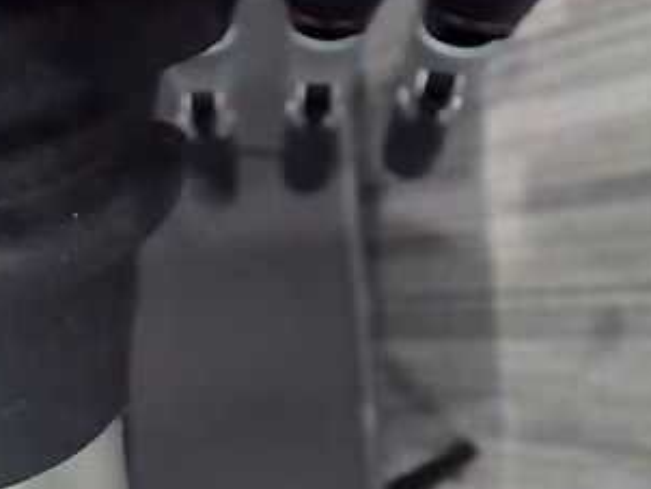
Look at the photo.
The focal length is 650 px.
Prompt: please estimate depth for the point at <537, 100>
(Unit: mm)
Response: 653

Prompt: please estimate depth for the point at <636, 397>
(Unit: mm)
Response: 619

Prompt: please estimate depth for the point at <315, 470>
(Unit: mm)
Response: 470

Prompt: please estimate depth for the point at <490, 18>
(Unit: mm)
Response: 99

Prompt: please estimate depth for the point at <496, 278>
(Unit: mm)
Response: 696

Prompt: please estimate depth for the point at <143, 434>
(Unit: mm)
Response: 357

